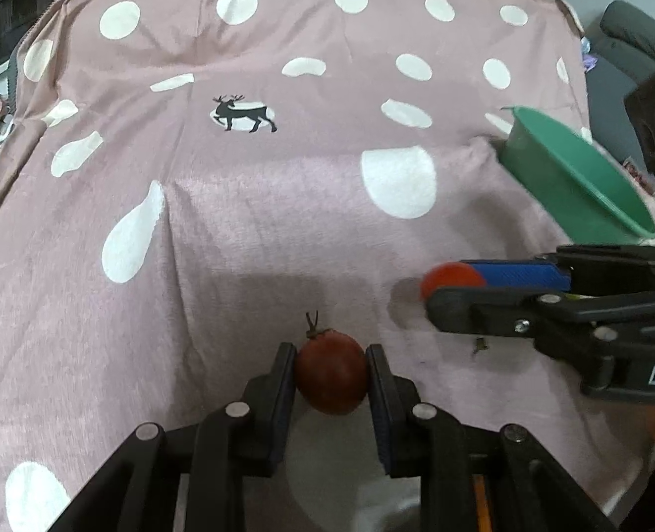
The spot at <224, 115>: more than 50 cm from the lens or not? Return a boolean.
False
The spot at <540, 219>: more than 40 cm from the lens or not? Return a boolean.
False
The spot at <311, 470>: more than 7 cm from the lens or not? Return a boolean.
True
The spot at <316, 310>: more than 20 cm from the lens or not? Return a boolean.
False
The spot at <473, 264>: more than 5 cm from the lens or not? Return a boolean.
True
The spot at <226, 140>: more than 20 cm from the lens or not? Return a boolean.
True
